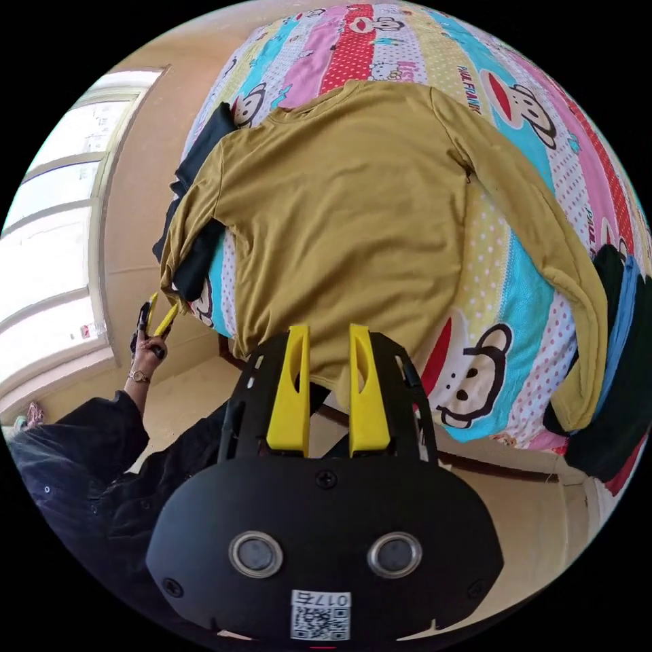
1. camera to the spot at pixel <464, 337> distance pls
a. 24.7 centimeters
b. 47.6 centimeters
a. 24.7 centimeters
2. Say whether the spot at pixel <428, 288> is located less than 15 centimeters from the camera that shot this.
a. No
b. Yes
a. No
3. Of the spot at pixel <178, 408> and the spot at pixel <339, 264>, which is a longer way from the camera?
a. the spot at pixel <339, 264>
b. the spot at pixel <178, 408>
b. the spot at pixel <178, 408>
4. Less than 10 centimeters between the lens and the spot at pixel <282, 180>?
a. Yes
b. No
b. No
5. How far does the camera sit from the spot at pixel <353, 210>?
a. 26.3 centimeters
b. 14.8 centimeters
a. 26.3 centimeters
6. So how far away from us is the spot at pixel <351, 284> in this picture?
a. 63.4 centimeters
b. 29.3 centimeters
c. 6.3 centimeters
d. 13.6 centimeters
b. 29.3 centimeters
